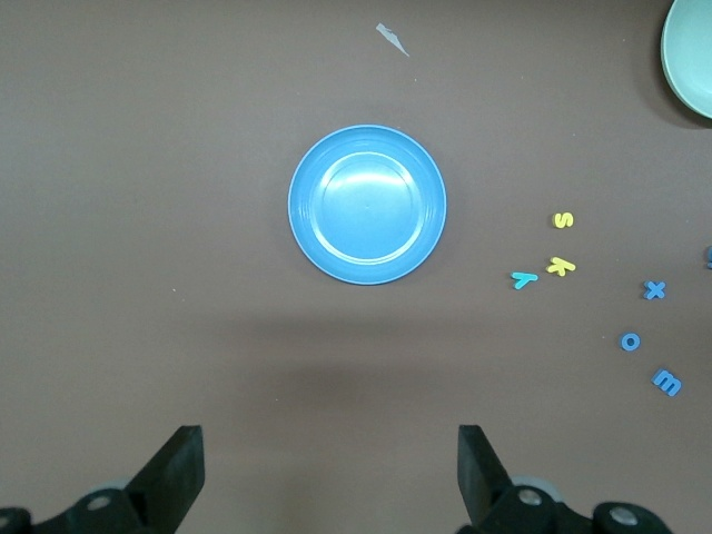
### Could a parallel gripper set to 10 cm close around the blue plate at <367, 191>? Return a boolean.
False

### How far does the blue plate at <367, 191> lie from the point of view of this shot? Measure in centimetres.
55.2

